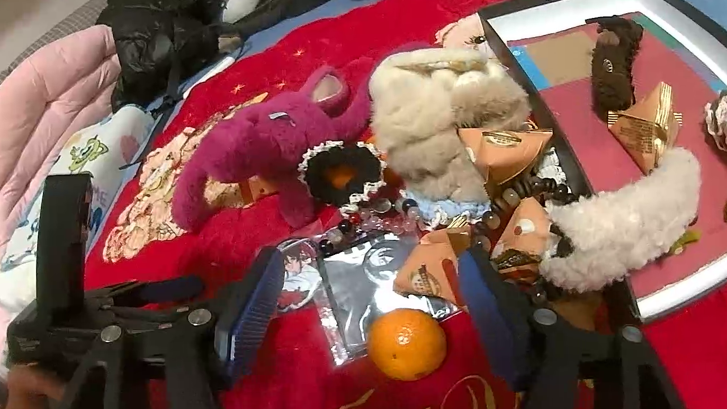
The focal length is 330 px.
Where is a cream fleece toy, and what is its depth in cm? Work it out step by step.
Pixel: (440, 119)
Edges: (370, 125), (522, 125)
Apparent size = 522 - 370 = 152 px
Actual size ≈ 9.2 cm
Depth = focal length · actual size / apparent size = 330 · 9.2 / 152 = 20.0 cm
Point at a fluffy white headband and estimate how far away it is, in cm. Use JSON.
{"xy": [619, 215], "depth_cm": 8.9}
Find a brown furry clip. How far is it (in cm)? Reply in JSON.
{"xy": [612, 66], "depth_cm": 17.4}
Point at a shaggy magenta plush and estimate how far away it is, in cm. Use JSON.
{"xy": [265, 147], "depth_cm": 22.3}
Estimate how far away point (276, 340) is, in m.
0.189
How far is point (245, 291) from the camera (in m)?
0.086
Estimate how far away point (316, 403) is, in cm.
15.1
